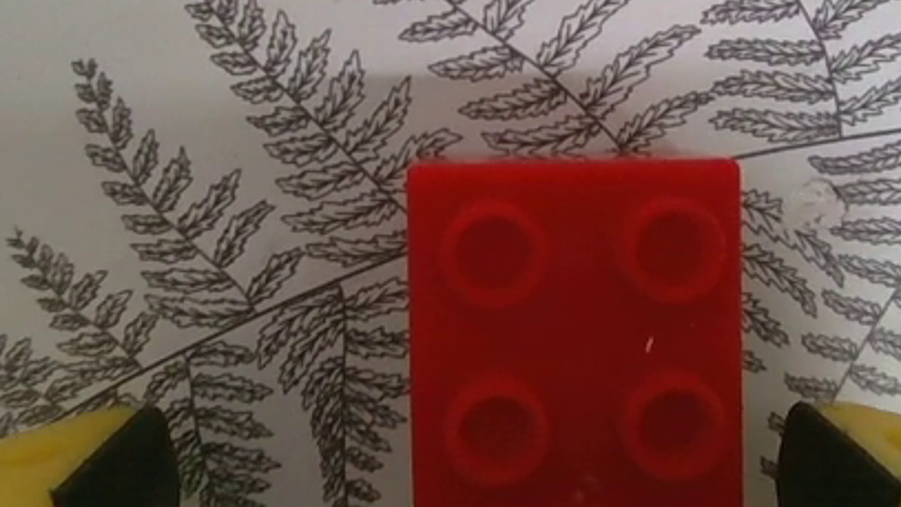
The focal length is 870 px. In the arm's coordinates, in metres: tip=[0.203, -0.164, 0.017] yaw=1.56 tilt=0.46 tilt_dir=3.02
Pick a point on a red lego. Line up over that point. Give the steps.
Red lego: at (574, 406)
Spot straight below the gripper: (475, 445)
Error right in the image ≈ 0.009 m
Error up in the image ≈ 0.008 m
Image right, in the arm's axes = (cos(yaw), sin(yaw)) = (cos(1.56), sin(1.56)) = (0.011, 1.000)
Image up, in the arm's axes = (-sin(yaw), cos(yaw)) = (-1.000, 0.011)
Move = error right * image right + error up * image up = 0.009 * (0.011, 1.000) + 0.008 * (-1.000, 0.011) = (-0.008, 0.009) m
Target = tip + move = (0.203, -0.164) + (-0.008, 0.009) = (0.195, -0.155) m
Distance to move = sqrt((-0.008)^2 + 0.009^2) = 0.012 m
Lined up to begin with (within 0.02 m)? 0.012 < 0.02, so yes
